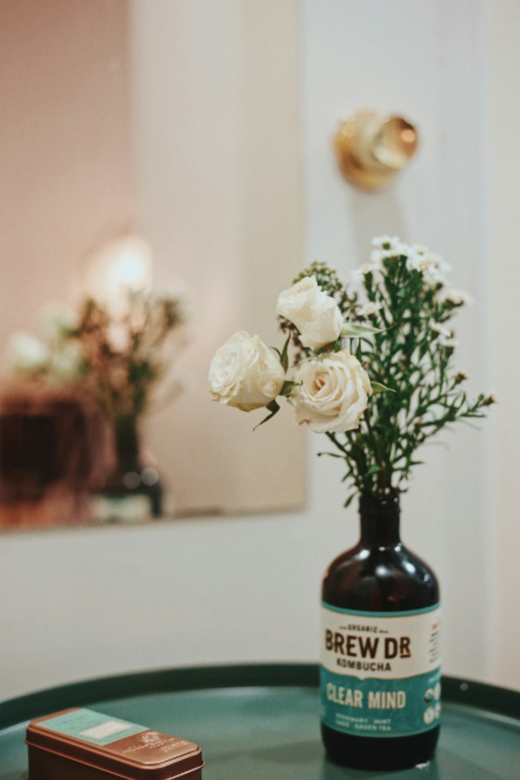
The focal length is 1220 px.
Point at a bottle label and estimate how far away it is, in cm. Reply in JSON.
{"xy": [379, 671], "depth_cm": 74.6}
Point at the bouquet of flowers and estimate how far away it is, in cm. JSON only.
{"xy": [361, 363], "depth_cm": 73.3}
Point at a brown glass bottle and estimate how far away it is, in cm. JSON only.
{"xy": [377, 594], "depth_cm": 75.1}
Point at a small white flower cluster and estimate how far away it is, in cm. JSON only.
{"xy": [412, 260], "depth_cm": 75.3}
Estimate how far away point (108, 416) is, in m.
0.960
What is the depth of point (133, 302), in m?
0.974
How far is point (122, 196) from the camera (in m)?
0.978
